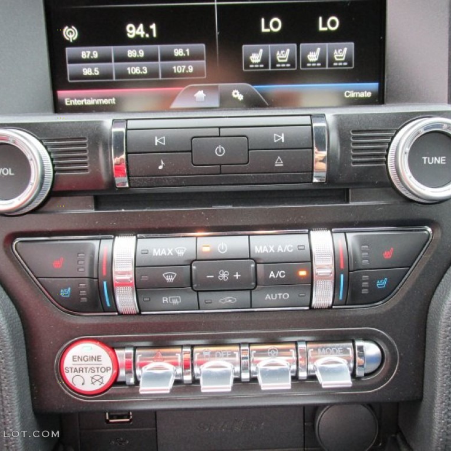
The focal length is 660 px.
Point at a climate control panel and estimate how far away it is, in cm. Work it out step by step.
Pixel: (224, 269)
Edges: (32, 272), (416, 260)
Size in pixels = √((416 − 32)² + (272 − 260)²) = 384 px
True size ≈ 20.0 cm
Distance = focal length × true size ÷ size in pixels = 660 × 20.0 ÷ 384 = 34.4 cm
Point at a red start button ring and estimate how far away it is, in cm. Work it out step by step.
Pixel: (88, 367)
Edges: (59, 362), (117, 371)
Size in pixels = √((117 − 59)² + (371 − 362)²) = 59 px
True size ≈ 3.2 cm
Distance = focal length × true size ÷ size in pixels = 660 × 3.2 ÷ 59 = 35.8 cm
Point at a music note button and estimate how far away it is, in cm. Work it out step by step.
Pixel: (166, 165)
Edges: (128, 161), (219, 168)
Size in pixels = √((219 − 128)² + (168 − 161)²) = 91 px
True size ≈ 4.6 cm
Distance = focal length × true size ÷ size in pixels = 660 × 4.6 ÷ 91 = 33.4 cm
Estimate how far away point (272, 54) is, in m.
0.34
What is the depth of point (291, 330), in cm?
35.5
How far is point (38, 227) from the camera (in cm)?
34.6
